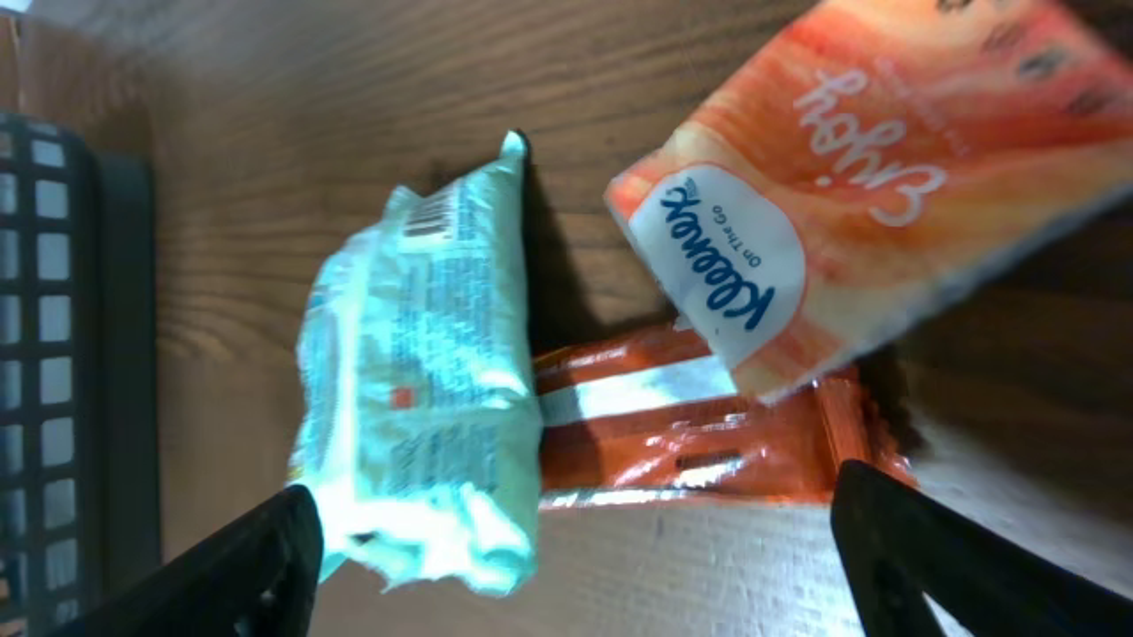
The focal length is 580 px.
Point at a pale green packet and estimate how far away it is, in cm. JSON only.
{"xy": [415, 459], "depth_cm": 13.4}
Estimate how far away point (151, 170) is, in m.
0.380
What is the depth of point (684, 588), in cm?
14.9
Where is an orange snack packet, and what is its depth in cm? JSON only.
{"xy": [655, 436], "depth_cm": 12.9}
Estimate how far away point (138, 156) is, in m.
0.394
